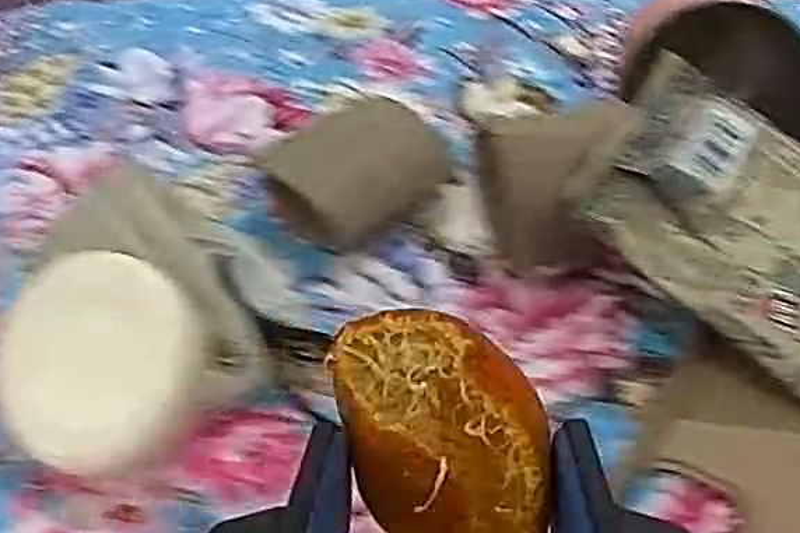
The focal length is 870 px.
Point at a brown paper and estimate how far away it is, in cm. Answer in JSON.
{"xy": [364, 165], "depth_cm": 28.3}
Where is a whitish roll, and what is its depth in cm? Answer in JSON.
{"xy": [100, 349], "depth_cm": 20.5}
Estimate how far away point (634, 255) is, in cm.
22.5
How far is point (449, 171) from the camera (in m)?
0.299
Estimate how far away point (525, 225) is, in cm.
25.6
